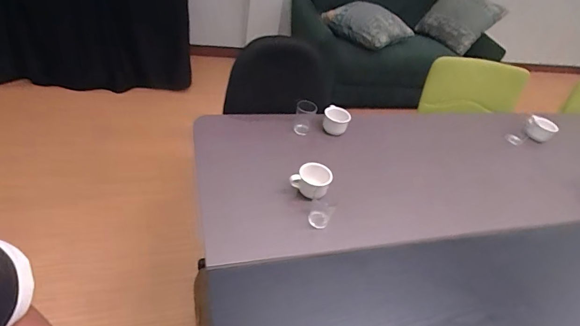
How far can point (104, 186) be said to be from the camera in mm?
1819

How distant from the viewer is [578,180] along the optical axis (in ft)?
4.395

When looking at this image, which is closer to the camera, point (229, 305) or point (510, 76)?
point (229, 305)

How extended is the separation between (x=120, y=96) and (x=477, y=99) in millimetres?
2076

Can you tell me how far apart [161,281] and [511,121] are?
1722 millimetres

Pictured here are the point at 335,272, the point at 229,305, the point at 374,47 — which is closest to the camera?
the point at 229,305

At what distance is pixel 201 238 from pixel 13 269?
4.618ft

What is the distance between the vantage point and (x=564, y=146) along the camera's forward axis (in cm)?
148.6

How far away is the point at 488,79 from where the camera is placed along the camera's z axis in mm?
1727

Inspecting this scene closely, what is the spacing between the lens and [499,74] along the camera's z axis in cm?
170.8

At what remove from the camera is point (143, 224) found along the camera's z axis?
69.46 inches

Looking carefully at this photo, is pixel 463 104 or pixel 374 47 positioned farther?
pixel 374 47

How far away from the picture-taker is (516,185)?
1.252m

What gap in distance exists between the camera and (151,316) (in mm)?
1452

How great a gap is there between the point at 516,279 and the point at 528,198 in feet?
1.345

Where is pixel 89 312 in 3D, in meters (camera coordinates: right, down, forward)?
(-0.789, 0.587, 1.430)

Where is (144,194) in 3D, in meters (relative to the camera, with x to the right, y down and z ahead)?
(-0.733, 0.162, 1.837)

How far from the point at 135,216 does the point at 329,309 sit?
4.244 ft

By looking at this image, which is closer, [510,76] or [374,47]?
[510,76]

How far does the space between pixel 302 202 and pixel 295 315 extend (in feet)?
1.053

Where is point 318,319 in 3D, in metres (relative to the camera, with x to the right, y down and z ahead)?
(0.060, 0.332, 0.773)

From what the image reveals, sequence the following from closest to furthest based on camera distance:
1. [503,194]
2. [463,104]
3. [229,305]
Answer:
1. [229,305]
2. [503,194]
3. [463,104]

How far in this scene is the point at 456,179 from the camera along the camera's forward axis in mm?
1198
